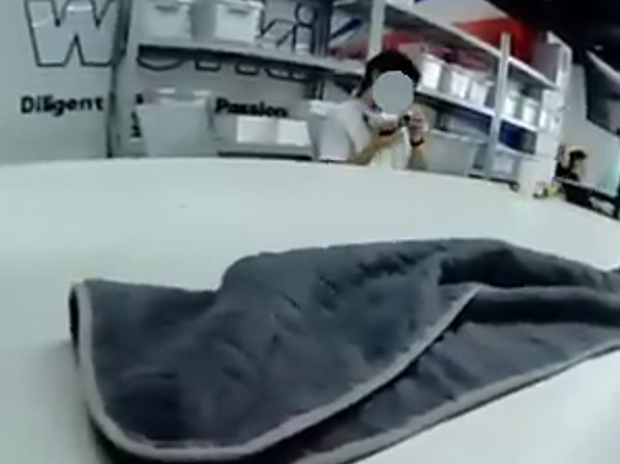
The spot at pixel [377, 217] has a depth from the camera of 0.68 m.
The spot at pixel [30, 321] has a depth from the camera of 0.25 m.
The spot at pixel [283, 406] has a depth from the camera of 0.18 m.
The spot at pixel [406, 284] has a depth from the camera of 0.31 m.
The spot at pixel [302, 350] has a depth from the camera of 0.22 m.
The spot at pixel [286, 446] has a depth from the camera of 0.17 m.
